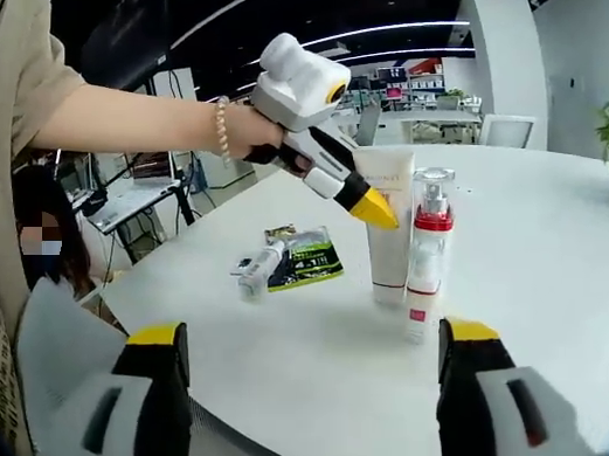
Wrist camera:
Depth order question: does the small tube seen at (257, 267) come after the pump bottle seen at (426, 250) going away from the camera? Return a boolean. True
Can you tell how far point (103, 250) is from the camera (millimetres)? 1422
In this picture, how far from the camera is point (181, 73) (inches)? 149.9
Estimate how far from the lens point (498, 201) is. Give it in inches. 16.6
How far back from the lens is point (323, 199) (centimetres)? 62.6
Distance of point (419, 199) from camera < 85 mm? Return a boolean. False
